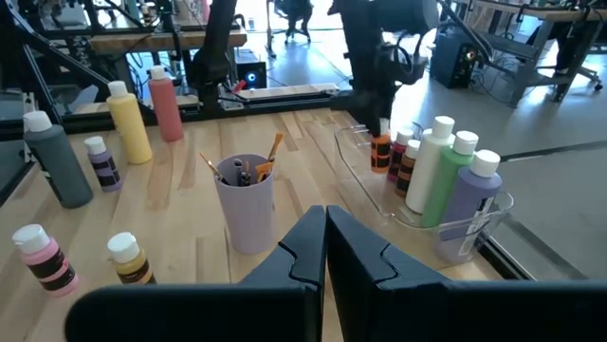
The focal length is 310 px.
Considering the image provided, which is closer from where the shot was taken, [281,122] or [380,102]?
[380,102]

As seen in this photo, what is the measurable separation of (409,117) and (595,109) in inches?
71.46

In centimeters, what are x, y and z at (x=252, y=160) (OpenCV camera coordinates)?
(-6.4, -1.1, 39.9)

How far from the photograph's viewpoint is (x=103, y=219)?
1.618 ft

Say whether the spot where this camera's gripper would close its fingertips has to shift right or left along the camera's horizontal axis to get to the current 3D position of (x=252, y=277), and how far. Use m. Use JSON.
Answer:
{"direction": "left", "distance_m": 0.020}

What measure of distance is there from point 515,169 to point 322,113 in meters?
1.85

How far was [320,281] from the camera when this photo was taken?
0.198 feet

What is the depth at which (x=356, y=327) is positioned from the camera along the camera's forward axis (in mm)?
71

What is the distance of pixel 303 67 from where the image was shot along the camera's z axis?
3.62 meters

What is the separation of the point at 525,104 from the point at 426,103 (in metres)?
0.97

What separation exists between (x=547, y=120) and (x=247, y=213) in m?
3.20

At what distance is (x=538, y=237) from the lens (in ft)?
5.12

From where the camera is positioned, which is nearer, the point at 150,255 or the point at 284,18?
the point at 150,255

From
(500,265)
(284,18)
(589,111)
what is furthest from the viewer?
(284,18)

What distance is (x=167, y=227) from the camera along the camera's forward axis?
48.2cm

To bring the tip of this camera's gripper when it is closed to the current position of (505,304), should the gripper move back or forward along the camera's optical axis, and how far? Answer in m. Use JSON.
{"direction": "back", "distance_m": 0.075}

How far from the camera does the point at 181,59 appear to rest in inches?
61.24

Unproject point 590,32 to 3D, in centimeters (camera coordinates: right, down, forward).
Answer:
(248.9, -116.8, 261.7)

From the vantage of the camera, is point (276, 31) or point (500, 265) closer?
point (500, 265)

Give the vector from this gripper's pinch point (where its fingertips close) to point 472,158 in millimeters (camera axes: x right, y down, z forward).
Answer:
(211, -32, 285)

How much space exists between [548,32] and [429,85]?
3.459 ft

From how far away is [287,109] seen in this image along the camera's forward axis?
850 mm

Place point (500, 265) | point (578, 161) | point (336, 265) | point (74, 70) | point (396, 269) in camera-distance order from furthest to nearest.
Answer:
point (578, 161) > point (74, 70) > point (500, 265) > point (336, 265) > point (396, 269)

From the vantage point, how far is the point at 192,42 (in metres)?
1.56

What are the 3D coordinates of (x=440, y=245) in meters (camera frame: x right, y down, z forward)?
(0.199, 0.110, 0.437)

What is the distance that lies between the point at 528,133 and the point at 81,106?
2937 mm

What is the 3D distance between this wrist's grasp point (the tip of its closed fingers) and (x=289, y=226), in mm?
390
